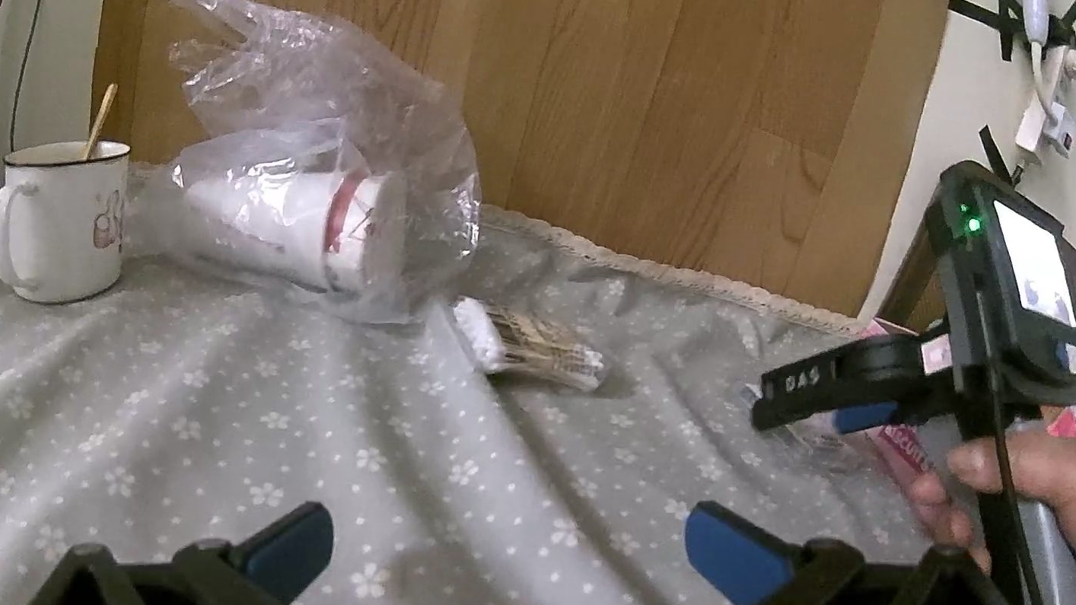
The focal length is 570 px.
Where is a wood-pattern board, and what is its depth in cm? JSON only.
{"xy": [577, 43], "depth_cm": 36.2}
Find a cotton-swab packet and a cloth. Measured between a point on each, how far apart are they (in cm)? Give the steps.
Cotton-swab packet: pixel (542, 349), depth ~ 28.8 cm
Cloth: pixel (198, 402), depth ~ 20.1 cm
Difference in the image plane ~ 14.2 cm
Depth difference = 28.8 - 20.1 = 8.7 cm
Total distance = sqrt(difference in the image plane**2 + depth difference**2) = sqrt(14.2**2 + 8.7**2) = 16.7 cm
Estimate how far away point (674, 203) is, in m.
0.43
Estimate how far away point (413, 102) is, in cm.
34.0
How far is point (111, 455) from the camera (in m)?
0.16
